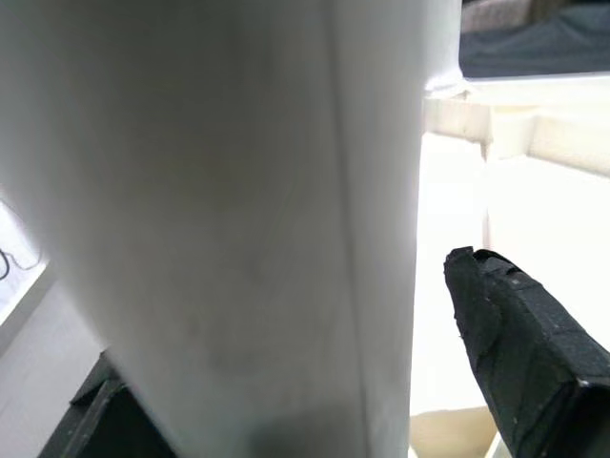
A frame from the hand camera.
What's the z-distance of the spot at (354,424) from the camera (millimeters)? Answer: 71 mm
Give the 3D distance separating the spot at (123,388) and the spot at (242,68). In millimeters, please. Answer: 54 mm
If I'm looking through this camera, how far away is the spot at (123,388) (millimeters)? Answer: 63 mm
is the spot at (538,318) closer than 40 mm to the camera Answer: no
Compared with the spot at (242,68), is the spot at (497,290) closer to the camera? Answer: no
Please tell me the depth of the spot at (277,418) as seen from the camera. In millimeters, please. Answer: 64 mm
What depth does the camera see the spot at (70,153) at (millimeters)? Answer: 59 mm
